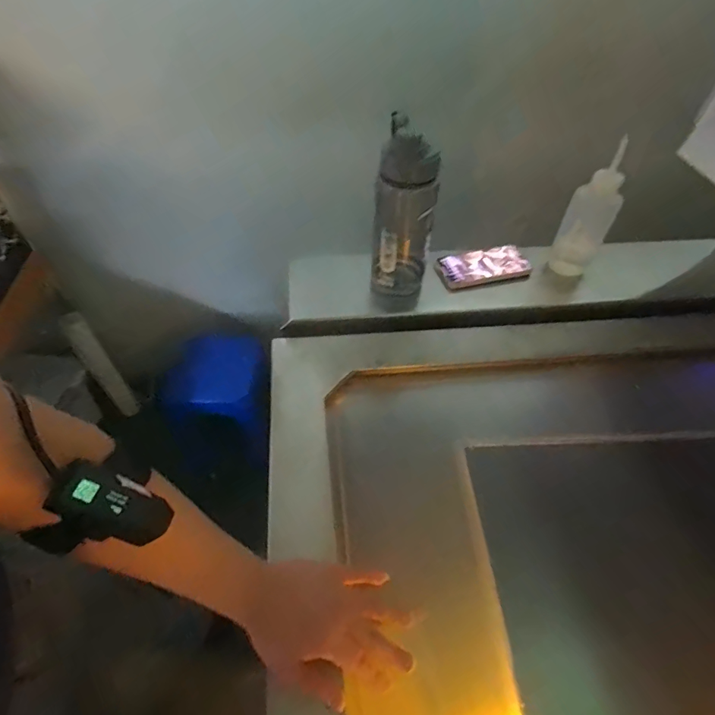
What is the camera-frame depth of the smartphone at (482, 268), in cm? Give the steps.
Opposite edges: (439, 275), (527, 259)
Real span across the view: about 16.2 cm
Span in the image = sqrt((527 - 439)^2 + (275 - 259)^2) = 89 px
Focal length: about 420 px
Distance = focal length * real span / span in the image = 420 * 16.2 / 89 = 76.4 cm
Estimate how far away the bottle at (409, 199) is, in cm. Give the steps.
Opposite edges: (406, 115), (374, 302)
Real span across the view: about 29.2 cm
Span in the image = sqrt((406 - 374)^2 + (302 - 115)^2) = 190 px
Distance = focal length * real span / span in the image = 420 * 29.2 / 190 = 64.5 cm
